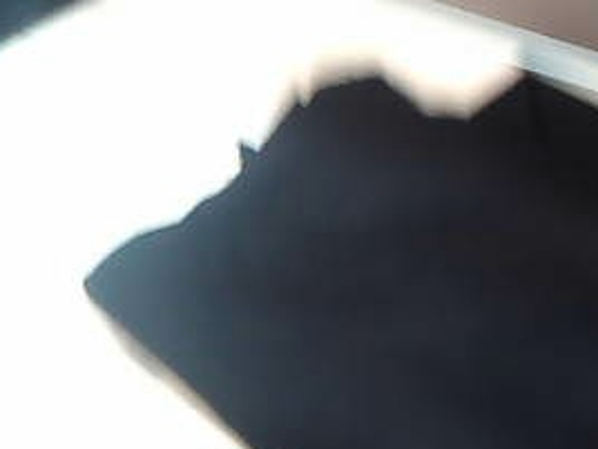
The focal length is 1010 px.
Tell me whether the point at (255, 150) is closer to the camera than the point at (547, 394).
no
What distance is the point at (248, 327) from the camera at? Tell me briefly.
Approximately 56.2 centimetres.
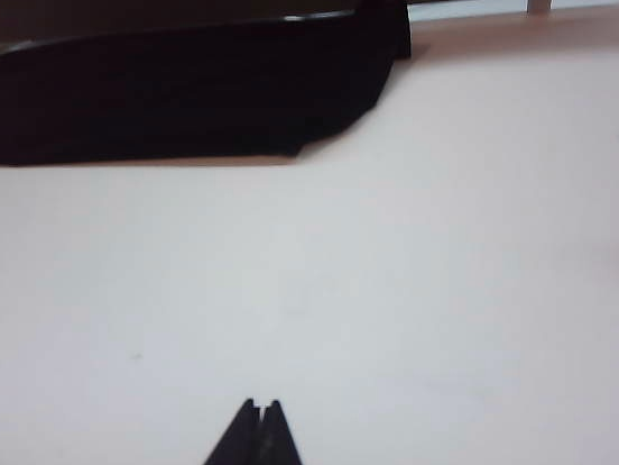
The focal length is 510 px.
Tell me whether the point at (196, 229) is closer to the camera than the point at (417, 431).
no
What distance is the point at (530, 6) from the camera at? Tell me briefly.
Approximately 55.2 centimetres.
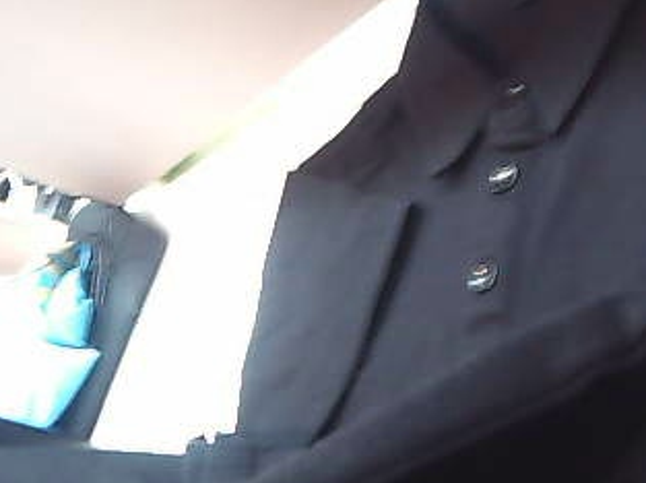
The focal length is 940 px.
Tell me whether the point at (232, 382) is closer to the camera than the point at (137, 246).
yes
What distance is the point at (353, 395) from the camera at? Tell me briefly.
Approximately 46.6 centimetres.
